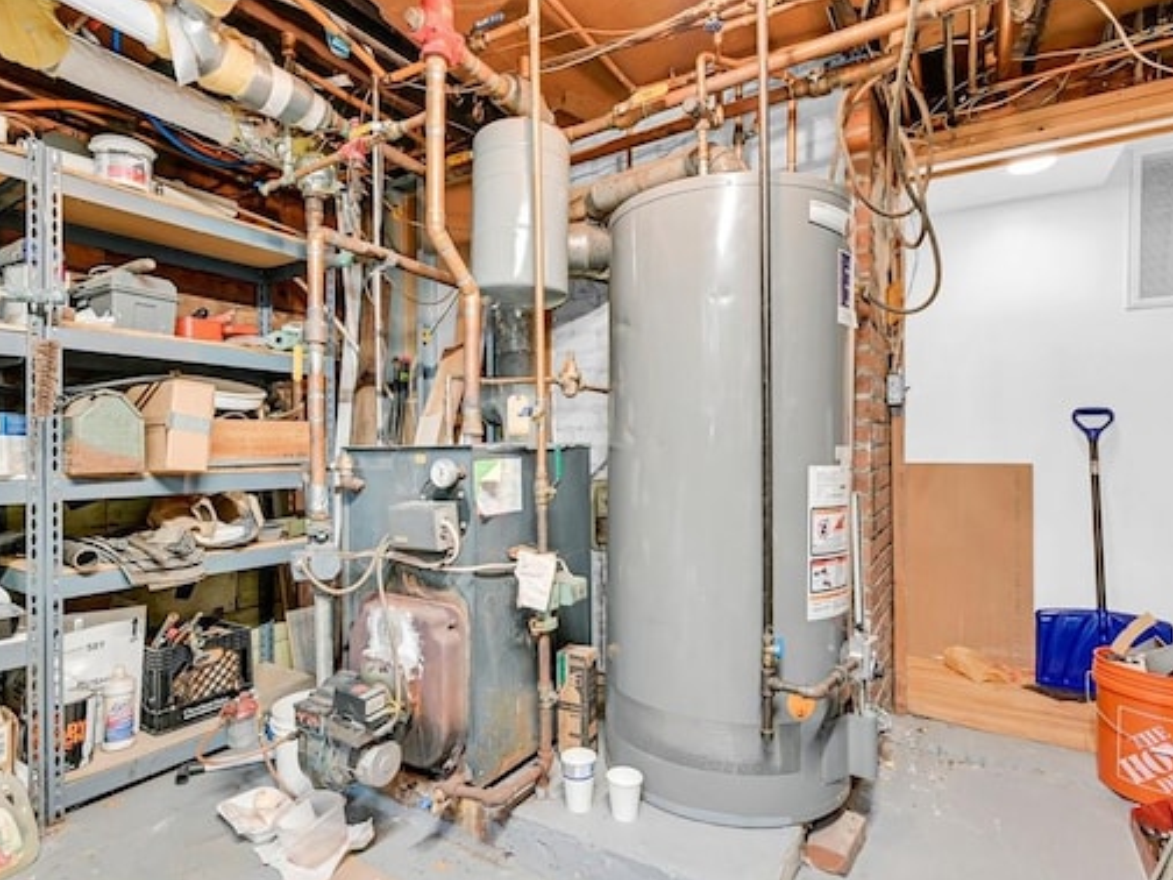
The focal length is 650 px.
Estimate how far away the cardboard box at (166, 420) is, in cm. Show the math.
Endpoints: (171, 377), (171, 475)
Actual size ≈ 29.9 cm
Size in pixels = 475 - 377 = 98 px
Depth = focal length × actual size / size in pixels = 650 × 29.9 / 98 = 198.3 cm
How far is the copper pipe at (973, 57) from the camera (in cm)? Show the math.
Endpoints: (973, 7), (973, 95)
Actual size ≈ 29.0 cm
Size in pixels = 95 - 7 = 88 px
Depth = focal length × actual size / size in pixels = 650 × 29.0 / 88 = 214.2 cm
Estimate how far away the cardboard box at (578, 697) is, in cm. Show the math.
Endpoints: (578, 645), (578, 746)
Actual size ≈ 31.6 cm
Size in pixels = 746 - 645 = 101 px
Depth = focal length × actual size / size in pixels = 650 × 31.6 / 101 = 203.4 cm
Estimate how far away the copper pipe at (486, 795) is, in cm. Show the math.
Endpoints: (433, 802), (547, 778)
Actual size ≈ 30.7 cm
Size in pixels = √((547 - 433)² + (802 - 778)²) = 116 px
Depth = focal length × actual size / size in pixels = 650 × 30.7 / 116 = 172.0 cm
